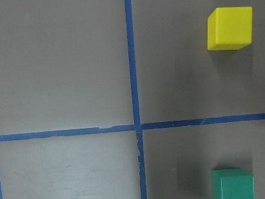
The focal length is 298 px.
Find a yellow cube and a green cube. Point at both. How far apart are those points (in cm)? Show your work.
Yellow cube: at (229, 28), depth ~ 41.4 cm
Green cube: at (234, 188), depth ~ 44.4 cm
Difference across the image ~ 22.8 cm
Depth difference = 44.4 - 41.4 = 3.0 cm
Total distance = sqrt(difference across the image**2 + depth difference**2) = sqrt(22.8**2 + 3.0**2) = 23.0 cm
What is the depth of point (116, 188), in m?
0.495
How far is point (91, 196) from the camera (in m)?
0.497
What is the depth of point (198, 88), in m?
0.473
